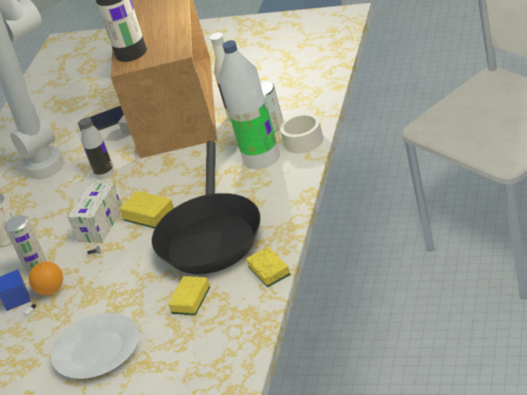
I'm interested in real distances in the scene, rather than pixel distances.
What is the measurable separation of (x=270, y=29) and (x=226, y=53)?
67.1 cm

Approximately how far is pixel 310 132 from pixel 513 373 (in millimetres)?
1058

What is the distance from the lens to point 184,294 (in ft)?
8.211

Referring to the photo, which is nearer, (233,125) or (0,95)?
(233,125)

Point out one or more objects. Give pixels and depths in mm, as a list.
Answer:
- box (95, 213): 2719 mm
- pan (207, 228): 2698 mm

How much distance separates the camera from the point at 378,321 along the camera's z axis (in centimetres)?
371.7

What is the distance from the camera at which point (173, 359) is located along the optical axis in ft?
7.876

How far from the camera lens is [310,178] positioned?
2.761 m

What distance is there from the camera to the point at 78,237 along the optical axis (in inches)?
108.77

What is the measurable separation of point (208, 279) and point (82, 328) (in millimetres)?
276

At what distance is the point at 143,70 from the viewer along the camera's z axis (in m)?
2.842

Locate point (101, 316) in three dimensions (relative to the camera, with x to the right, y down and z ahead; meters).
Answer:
(-0.330, 0.243, 2.530)

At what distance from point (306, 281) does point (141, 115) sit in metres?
1.197

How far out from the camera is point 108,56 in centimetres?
342.8

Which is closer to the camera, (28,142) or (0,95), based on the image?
(28,142)

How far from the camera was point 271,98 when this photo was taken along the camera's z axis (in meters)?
2.886

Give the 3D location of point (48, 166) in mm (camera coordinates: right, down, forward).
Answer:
(-519, -75, 2996)

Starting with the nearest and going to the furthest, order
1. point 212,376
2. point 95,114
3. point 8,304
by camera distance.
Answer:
1. point 212,376
2. point 8,304
3. point 95,114
